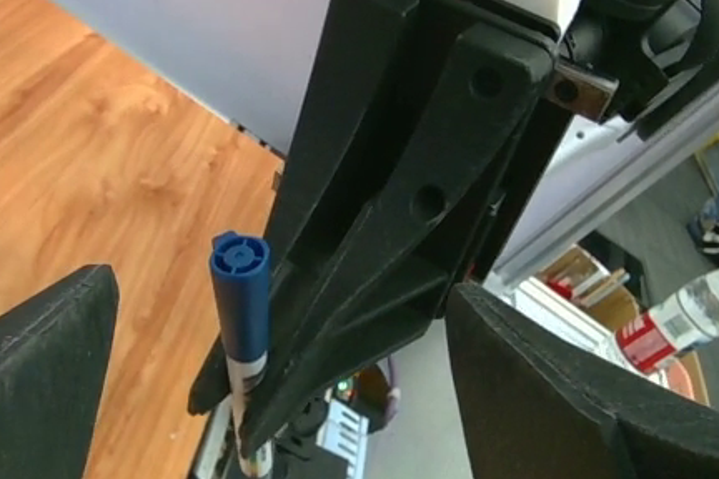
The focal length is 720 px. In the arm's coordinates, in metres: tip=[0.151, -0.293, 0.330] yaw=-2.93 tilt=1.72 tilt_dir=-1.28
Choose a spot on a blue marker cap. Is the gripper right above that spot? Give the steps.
Blue marker cap: pixel (240, 273)
Going straight down, the gripper lands at: (261, 304)
Gap right in the image ≈ -0.010 m
Gap up in the image ≈ -0.004 m
Image right, in the arm's axes = (cos(yaw), sin(yaw)) = (cos(-2.93), sin(-2.93)) = (-0.978, -0.210)
Image up, in the arm's axes = (-sin(yaw), cos(yaw)) = (0.210, -0.978)
Move = gap right * image right + gap up * image up = -0.010 * (-0.978, -0.210) + (-0.004) * (0.210, -0.978) = (0.009, 0.006) m
New position = tip + move = (0.151, -0.293) + (0.009, 0.006) = (0.160, -0.287) m
Length of the move = sqrt(0.009^2 + 0.006^2) = 0.011 m
Lined up (within 0.02 m)? 0.011 < 0.02, so yes
